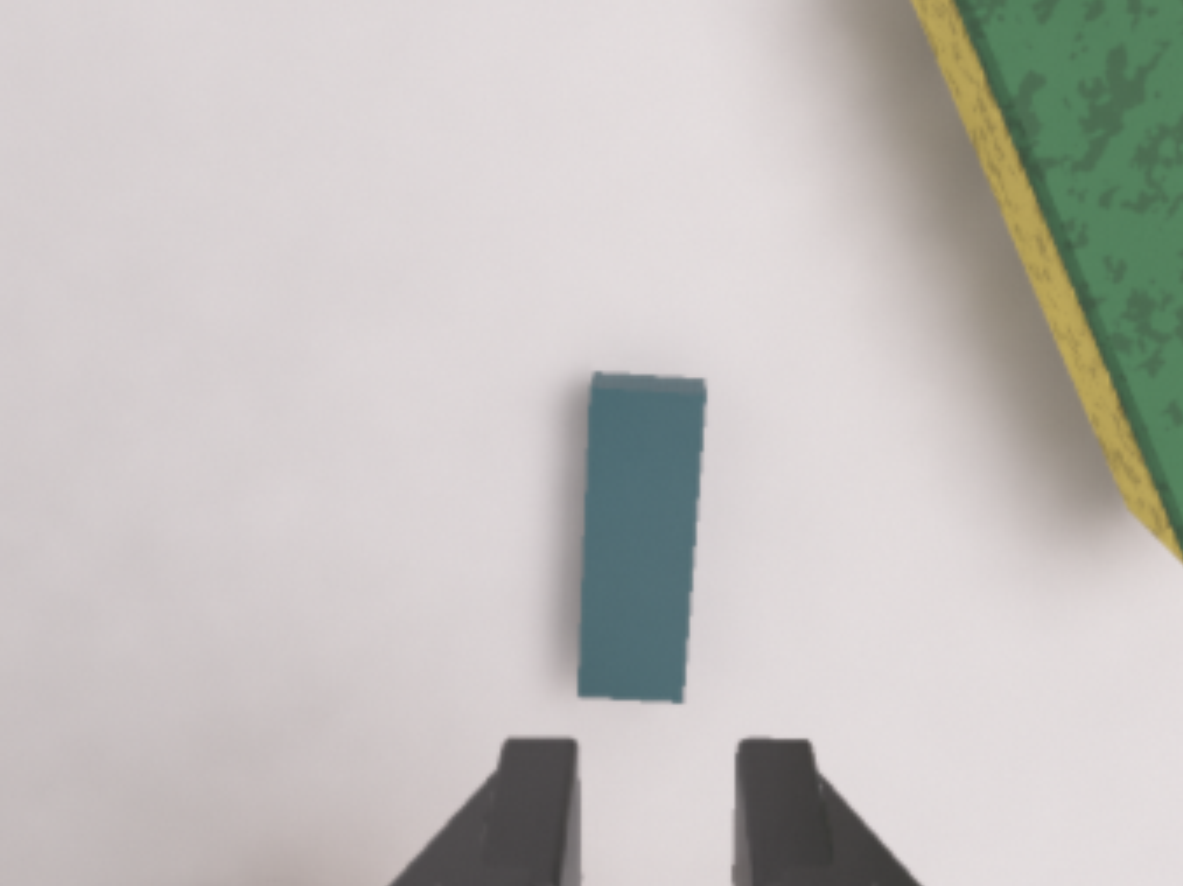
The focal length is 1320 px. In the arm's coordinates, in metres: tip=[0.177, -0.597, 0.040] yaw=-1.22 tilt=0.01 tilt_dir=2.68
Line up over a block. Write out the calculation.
Block: pixel (638, 534)
Spot straight below the gripper: (665, 522)
Gap right in the picture ≈ -0.004 m
Gap up in the picture ≈ -0.002 m
Picture right, in the arm's axes = (cos(yaw), sin(yaw)) = (cos(-1.22), sin(-1.22)) = (0.344, -0.939)
Picture up, in the arm's axes = (-sin(yaw), cos(yaw)) = (0.939, 0.344)
Move = gap right × picture right + gap up × picture up = -0.004 × (0.344, -0.939) + (-0.002) × (0.939, 0.344) = (-0.003, 0.003) m
Target = tip + move = (0.177, -0.597) + (-0.003, 0.003) = (0.174, -0.594) m
Distance to move = √((-0.003)² + 0.003²) = 0.004 m
Lined up already (within 0.02 m)? 0.004 < 0.02, so yes
